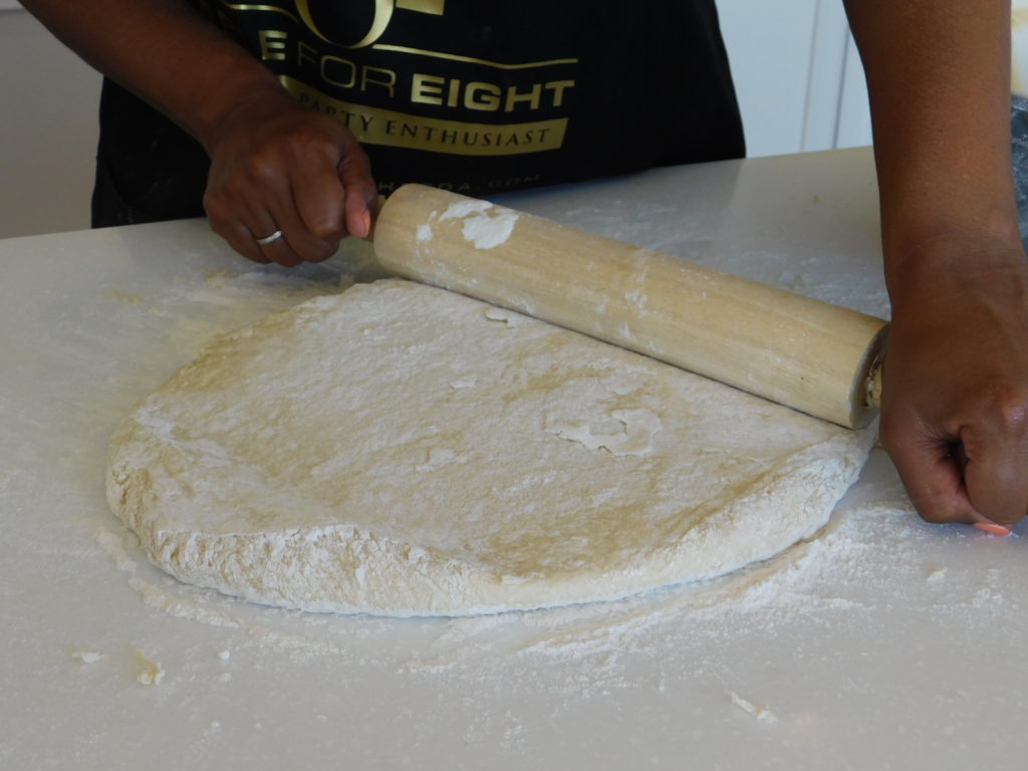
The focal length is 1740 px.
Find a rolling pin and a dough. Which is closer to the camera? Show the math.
Rolling pin: at (639, 299), depth ~ 92.3 cm
Dough: at (458, 465), depth ~ 83.4 cm
Comparison: 83.4 < 92.3
Answer: dough
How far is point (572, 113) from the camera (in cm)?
116.6
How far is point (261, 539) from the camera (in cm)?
79.1
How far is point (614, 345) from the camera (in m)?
0.94
